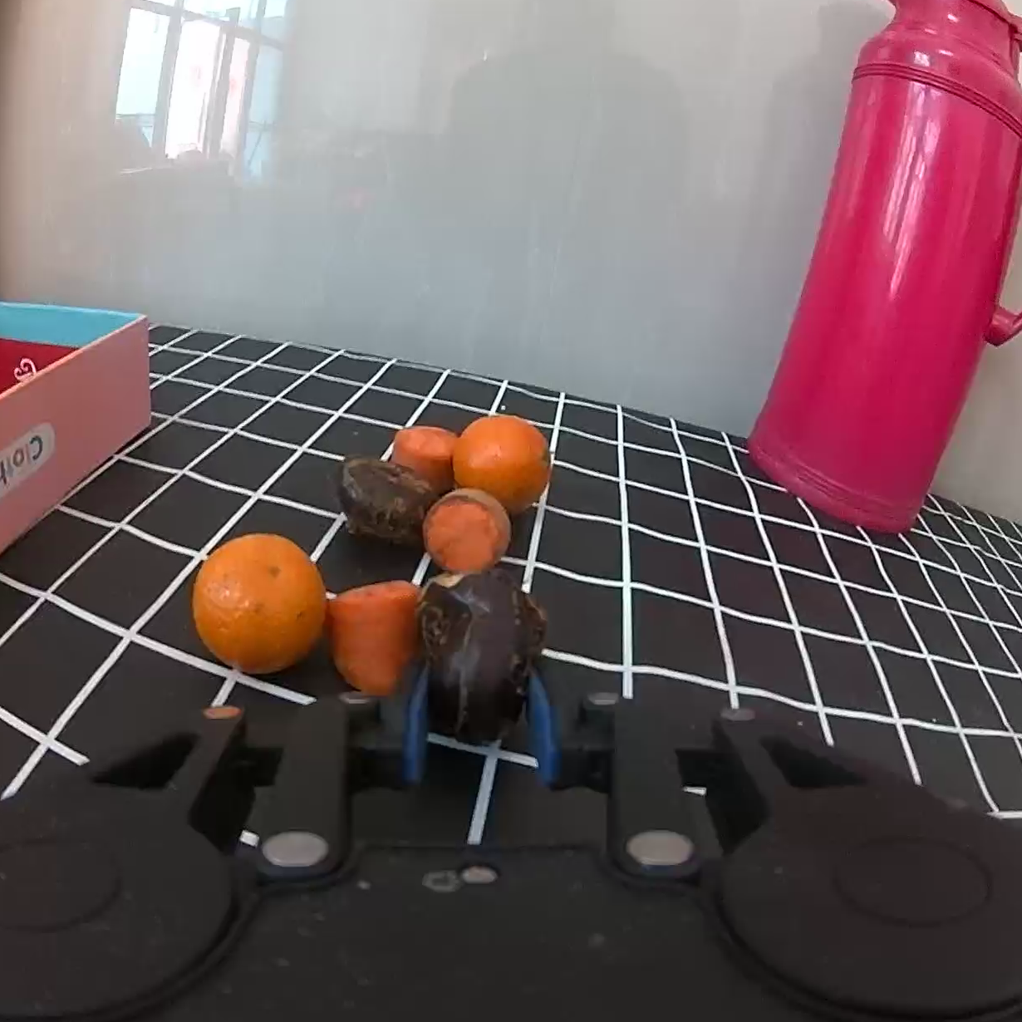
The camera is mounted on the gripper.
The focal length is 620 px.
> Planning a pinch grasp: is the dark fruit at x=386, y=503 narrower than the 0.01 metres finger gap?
no
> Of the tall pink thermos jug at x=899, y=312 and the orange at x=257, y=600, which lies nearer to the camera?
Closer: the orange
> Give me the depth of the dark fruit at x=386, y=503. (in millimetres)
222 millimetres or so.
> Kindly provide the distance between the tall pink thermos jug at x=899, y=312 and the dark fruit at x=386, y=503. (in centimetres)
I get 30 centimetres.
